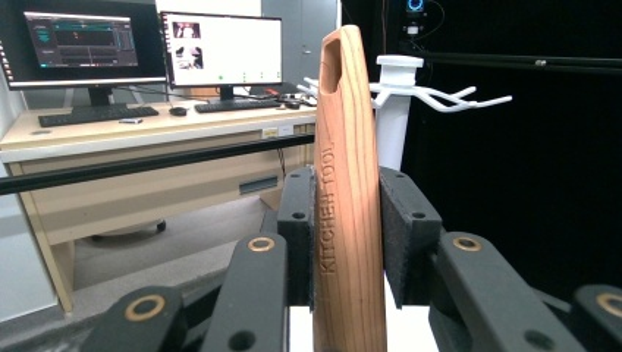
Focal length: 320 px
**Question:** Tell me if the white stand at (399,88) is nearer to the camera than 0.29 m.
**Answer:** Yes.

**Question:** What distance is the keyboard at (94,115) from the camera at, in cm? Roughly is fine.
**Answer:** Approximately 142 cm.

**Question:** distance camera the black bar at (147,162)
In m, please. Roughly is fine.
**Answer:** Approximately 1.02 m.

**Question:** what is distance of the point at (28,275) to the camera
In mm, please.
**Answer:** Approximately 1217 mm.

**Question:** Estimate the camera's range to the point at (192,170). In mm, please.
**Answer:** Approximately 1472 mm.

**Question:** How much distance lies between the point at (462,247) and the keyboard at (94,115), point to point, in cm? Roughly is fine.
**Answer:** Approximately 171 cm.

